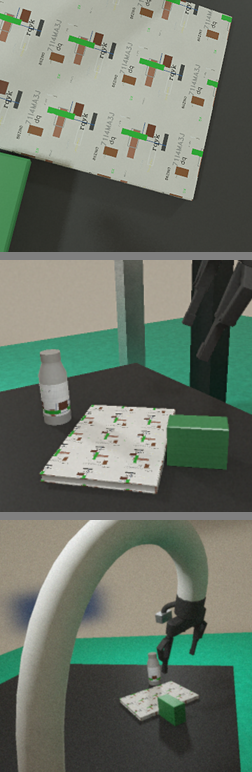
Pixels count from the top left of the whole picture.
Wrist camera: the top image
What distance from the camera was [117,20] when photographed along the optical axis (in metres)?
0.262

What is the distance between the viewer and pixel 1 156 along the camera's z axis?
190 mm

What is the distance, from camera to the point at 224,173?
0.278 m

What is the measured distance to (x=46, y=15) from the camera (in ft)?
0.821

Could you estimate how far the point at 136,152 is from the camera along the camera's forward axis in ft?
0.830

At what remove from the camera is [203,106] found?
0.882 ft

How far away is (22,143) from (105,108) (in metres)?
0.060

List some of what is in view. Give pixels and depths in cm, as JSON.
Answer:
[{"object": "book", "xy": [73, 83], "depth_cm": 24.9}]

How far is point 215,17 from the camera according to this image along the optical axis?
28.0 centimetres

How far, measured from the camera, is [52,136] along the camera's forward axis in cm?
24.1

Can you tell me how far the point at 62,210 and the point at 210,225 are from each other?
0.347 ft

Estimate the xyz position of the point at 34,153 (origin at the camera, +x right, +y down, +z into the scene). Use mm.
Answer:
(-59, 17, 237)

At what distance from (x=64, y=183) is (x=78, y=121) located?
43 millimetres

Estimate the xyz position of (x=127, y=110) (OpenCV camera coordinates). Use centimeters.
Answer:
(0.1, -1.0, 25.5)
